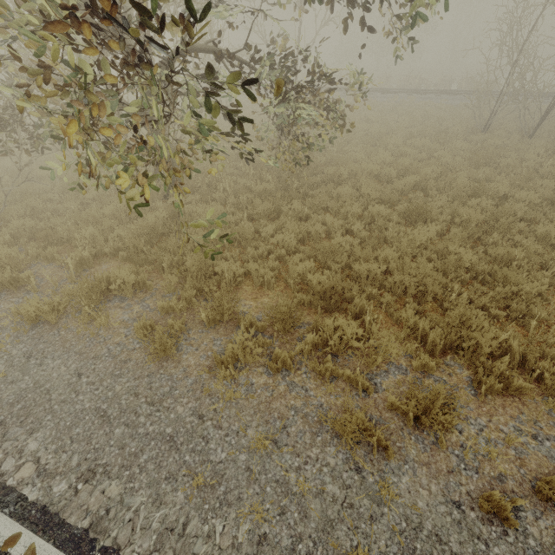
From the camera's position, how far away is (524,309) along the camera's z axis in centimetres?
489

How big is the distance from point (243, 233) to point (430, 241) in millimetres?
4730

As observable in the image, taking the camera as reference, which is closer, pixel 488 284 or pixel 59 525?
pixel 59 525

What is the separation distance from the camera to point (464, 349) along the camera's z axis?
169 inches

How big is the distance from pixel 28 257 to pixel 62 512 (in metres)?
5.52

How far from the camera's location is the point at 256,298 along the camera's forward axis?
17.9ft

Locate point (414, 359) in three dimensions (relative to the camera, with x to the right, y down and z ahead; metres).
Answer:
(2.10, 1.26, 4.27)

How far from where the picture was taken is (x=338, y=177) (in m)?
9.25

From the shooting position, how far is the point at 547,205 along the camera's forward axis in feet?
27.4

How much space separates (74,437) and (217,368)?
6.12 feet

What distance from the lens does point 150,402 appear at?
147 inches

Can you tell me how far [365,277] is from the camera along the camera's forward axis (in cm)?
543

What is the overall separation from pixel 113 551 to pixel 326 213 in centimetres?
735

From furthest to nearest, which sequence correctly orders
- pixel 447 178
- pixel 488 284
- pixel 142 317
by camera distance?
pixel 447 178, pixel 488 284, pixel 142 317

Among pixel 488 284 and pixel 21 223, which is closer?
pixel 488 284

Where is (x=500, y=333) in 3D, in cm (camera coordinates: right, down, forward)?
(353, 88, 438)

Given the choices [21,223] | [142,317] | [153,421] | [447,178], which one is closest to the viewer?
[153,421]

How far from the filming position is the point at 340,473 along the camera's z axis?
3.11m

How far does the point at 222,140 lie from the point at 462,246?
11.0 meters

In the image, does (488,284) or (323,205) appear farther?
(323,205)

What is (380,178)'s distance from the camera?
996 cm

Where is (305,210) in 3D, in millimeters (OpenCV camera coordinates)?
(772, -1842, 7605)

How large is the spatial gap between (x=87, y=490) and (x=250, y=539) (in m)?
1.83
